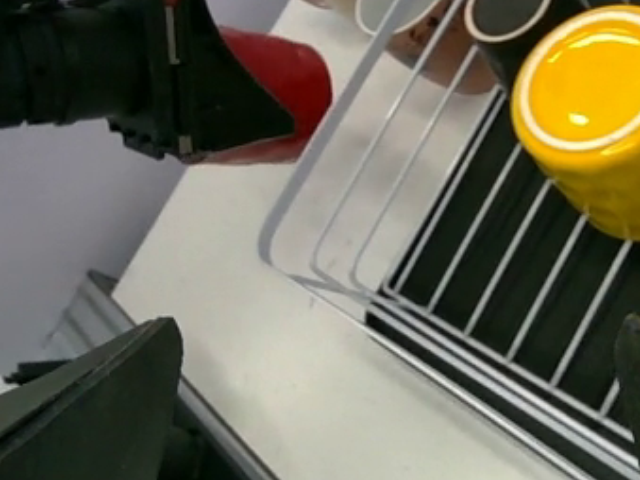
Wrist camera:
Between pixel (46, 135) and the yellow mug at pixel (612, 110), the one that lies farther from the camera is pixel (46, 135).
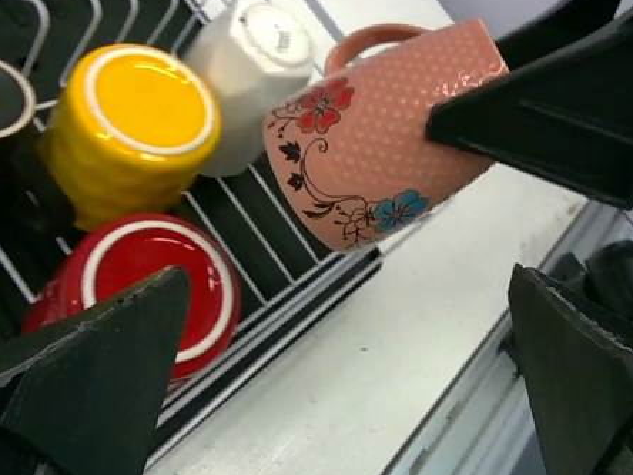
Between pixel (84, 173) and the pink mug at pixel (378, 139), the one that lies farther from the camera is pixel (84, 173).
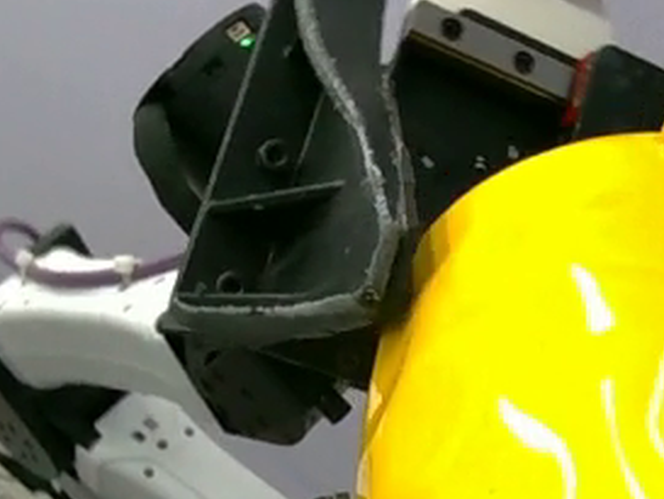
Between pixel (256, 259) and pixel (1, 397), the one that lies farther from the camera is pixel (1, 397).
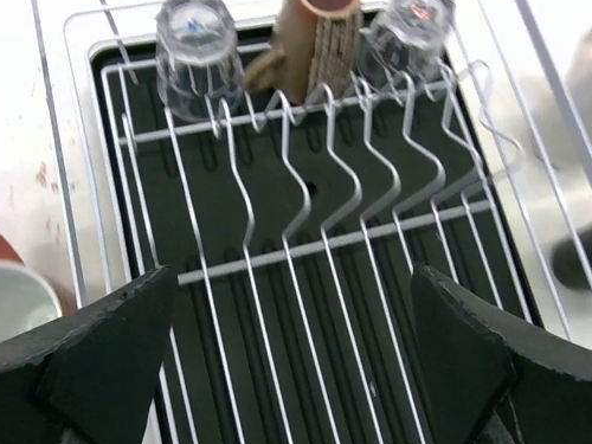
Between the prongs at pixel (284, 156) and pixel (91, 399), the one that lies farther from the camera is the prongs at pixel (284, 156).
